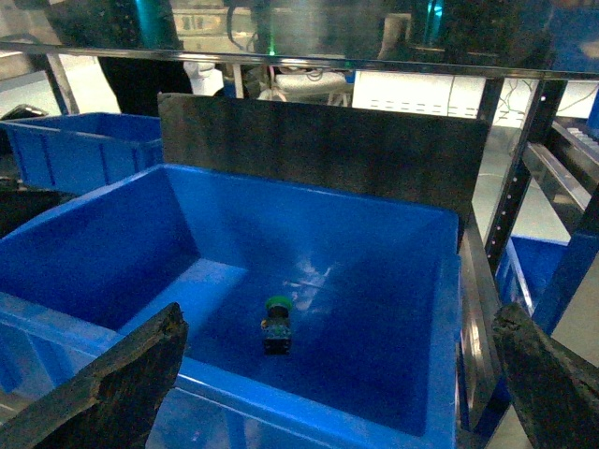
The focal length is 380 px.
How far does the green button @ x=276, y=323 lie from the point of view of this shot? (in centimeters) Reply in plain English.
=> Looking through the camera, the green button @ x=276, y=323 is about 48.8 centimeters away.
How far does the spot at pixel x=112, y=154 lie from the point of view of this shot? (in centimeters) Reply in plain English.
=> Looking through the camera, the spot at pixel x=112, y=154 is about 87.2 centimeters away.
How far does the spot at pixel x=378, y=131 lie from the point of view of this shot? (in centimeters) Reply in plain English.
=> Looking through the camera, the spot at pixel x=378, y=131 is about 48.5 centimeters away.
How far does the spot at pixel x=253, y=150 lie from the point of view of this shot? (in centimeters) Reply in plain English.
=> Looking through the camera, the spot at pixel x=253, y=150 is about 56.0 centimeters away.
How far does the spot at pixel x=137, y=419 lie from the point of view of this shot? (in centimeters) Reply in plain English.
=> Looking through the camera, the spot at pixel x=137, y=419 is about 8.0 centimeters away.
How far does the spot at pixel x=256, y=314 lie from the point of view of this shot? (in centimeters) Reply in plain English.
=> Looking through the camera, the spot at pixel x=256, y=314 is about 54.4 centimeters away.
